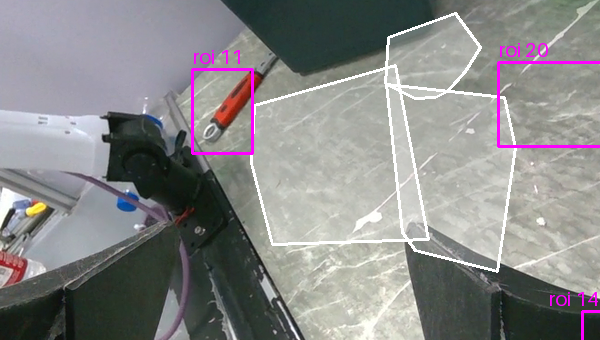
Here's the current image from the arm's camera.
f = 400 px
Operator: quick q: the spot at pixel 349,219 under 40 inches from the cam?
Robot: yes
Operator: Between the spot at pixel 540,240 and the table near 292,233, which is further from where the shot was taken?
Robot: the table near 292,233
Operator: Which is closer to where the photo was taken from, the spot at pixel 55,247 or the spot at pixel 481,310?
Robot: the spot at pixel 481,310
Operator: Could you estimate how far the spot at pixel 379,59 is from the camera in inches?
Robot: 20 inches
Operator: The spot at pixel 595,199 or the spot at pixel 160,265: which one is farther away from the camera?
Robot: the spot at pixel 595,199
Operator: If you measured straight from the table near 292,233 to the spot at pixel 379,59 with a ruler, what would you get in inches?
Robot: 10 inches
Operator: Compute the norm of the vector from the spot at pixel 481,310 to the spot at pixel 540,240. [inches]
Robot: 10 inches
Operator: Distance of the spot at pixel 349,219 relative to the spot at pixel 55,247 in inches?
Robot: 24 inches
